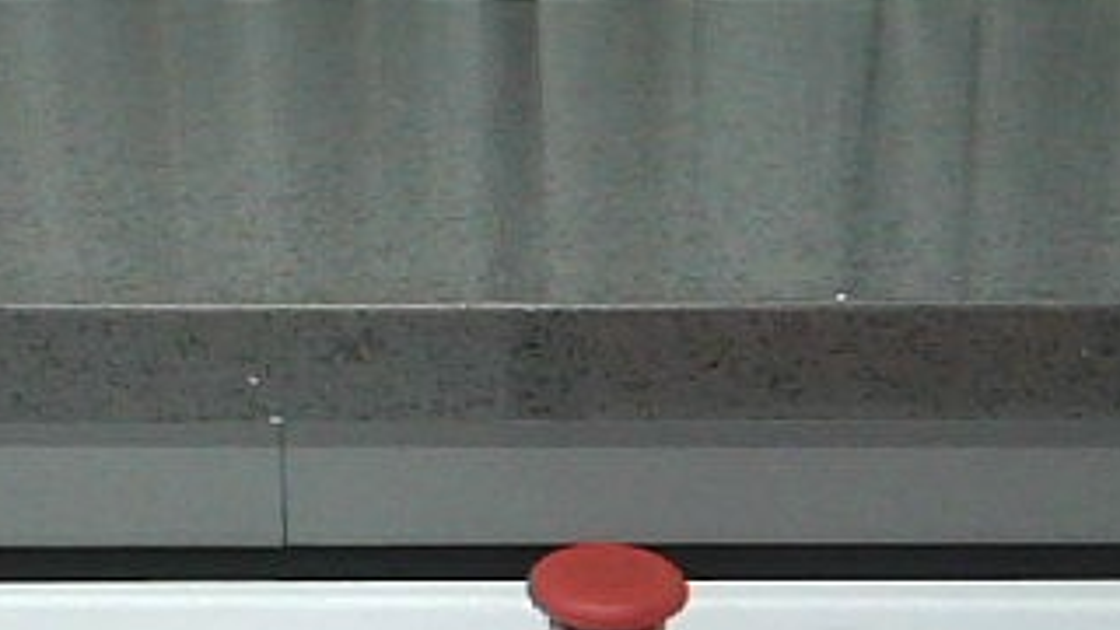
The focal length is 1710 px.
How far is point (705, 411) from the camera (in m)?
0.55
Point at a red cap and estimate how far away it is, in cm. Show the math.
Pixel: (600, 589)
Endpoints: (533, 591), (687, 591)
Apparent size = 687 - 533 = 154 px
True size ≈ 3.6 cm
Distance from the camera = focal length × true size / apparent size = 1710 × 3.6 / 154 = 40.0 cm
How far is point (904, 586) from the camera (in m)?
0.57
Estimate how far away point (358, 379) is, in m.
0.55
